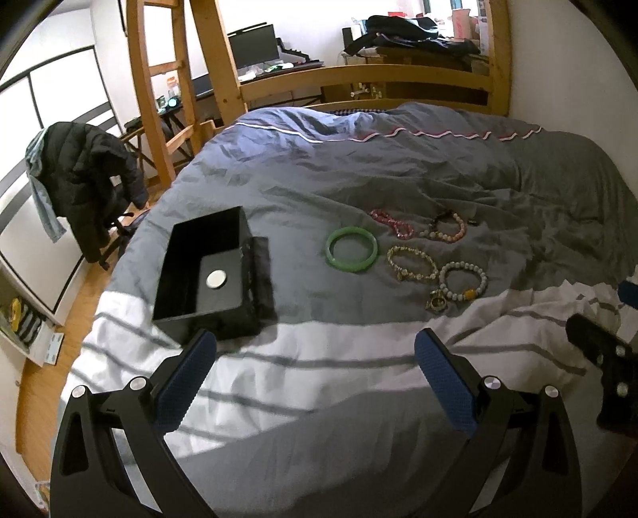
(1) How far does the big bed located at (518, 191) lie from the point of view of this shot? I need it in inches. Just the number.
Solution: 14.8
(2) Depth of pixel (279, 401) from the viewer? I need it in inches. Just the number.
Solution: 8.6
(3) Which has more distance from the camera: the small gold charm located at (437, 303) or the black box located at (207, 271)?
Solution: black box
